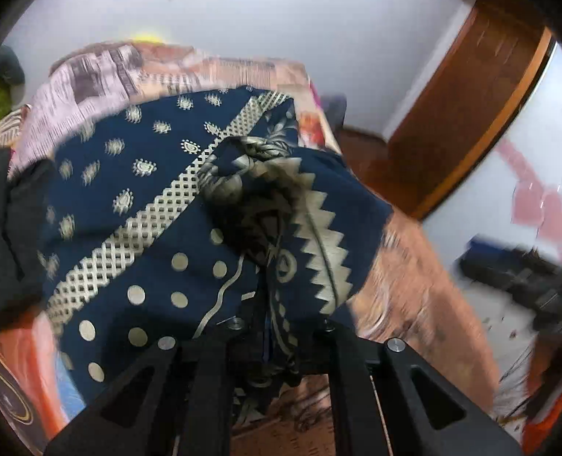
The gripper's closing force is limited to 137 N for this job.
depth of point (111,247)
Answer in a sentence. I'd estimate 8.2 cm.
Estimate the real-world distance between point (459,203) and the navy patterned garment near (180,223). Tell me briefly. Roughly 124.9 cm.
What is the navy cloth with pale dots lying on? A patterned bedspread or cloth-covered surface.
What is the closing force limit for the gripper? 137 N
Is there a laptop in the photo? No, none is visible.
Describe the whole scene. A dark gripper reaches toward a navy cloth with pale dots and patterned bands, and part of the cloth is bunched up at the gripper. The cloth lies on a surface covered in patterned fabric, with other fabrics around it. A pale wall and a brown door-like panel are in the background, and a blurry dark shape, possibly a hand, is at the right edge.
